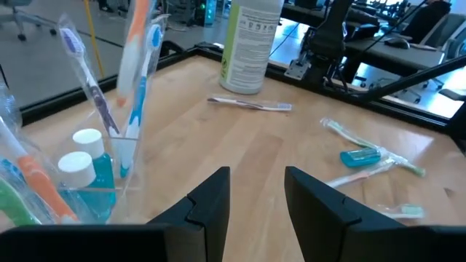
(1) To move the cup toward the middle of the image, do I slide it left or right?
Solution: Right.
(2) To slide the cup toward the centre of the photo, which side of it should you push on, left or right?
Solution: Left.
